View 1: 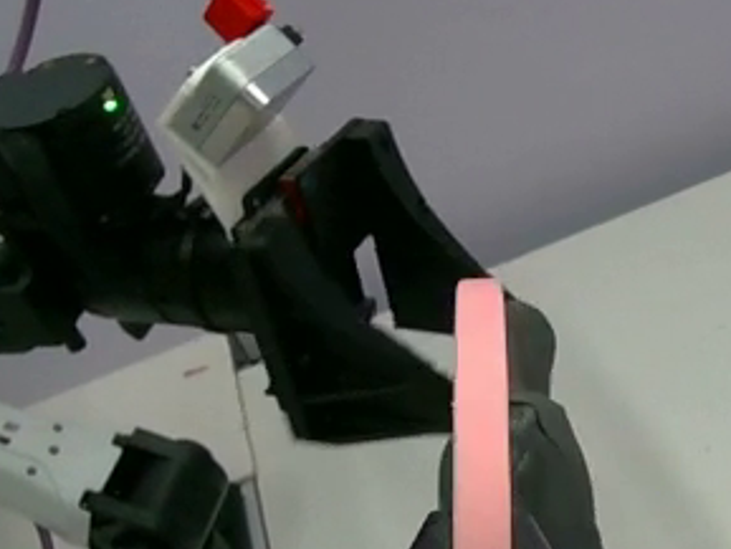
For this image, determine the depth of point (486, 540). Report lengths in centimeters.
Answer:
12 cm
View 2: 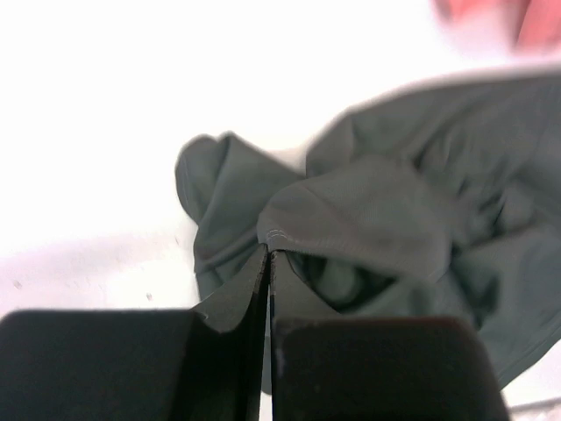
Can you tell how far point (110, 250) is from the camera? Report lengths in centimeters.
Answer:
24 cm
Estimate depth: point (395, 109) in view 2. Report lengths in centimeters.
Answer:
24 cm
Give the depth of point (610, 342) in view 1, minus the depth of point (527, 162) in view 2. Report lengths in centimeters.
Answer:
55 cm
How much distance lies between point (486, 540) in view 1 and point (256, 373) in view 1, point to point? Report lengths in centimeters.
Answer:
80 cm
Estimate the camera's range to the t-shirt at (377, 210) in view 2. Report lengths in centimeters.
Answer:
20 cm
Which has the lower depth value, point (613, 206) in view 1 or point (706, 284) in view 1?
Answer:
Point (706, 284) in view 1
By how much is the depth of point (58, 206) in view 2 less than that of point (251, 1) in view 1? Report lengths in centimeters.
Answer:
16 cm
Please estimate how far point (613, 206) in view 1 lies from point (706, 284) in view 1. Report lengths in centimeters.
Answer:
18 cm
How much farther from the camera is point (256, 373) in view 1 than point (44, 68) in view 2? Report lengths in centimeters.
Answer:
68 cm
